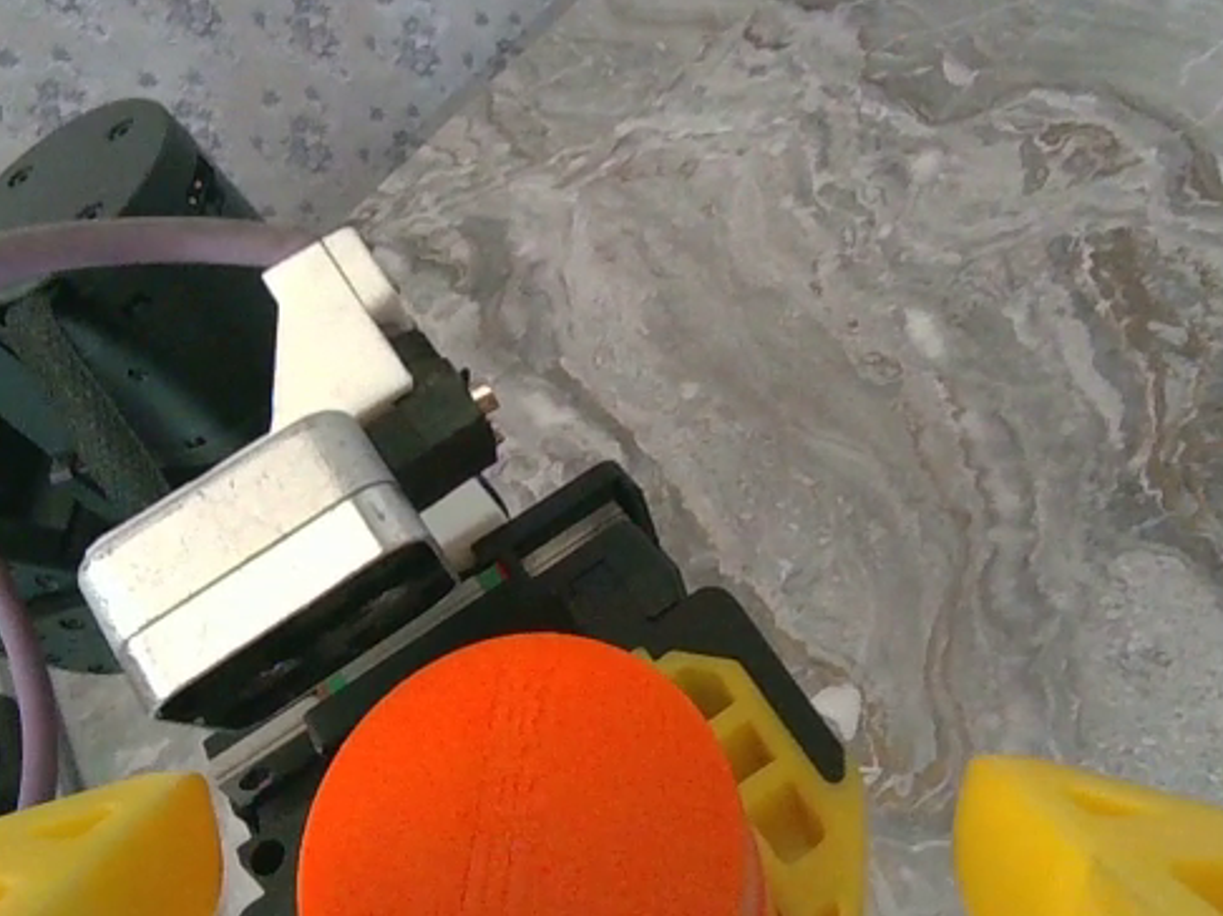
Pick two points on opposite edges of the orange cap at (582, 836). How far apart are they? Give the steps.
Physical span ≈ 4.9 cm
Endpoints: (303, 836), (756, 836)
Apparent span = 756 - 303 = 453 px
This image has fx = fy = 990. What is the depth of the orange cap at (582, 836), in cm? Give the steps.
Depth = focal length * physical span / apparent span = 990 * 4.9 / 453 = 10.7 cm
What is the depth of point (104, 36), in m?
0.65
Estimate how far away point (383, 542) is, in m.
0.12
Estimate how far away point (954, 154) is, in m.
0.50
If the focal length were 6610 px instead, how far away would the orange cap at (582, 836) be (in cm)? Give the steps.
Depth = focal length * physical span / apparent span = 6610 * 4.9 / 453 = 71.5 cm
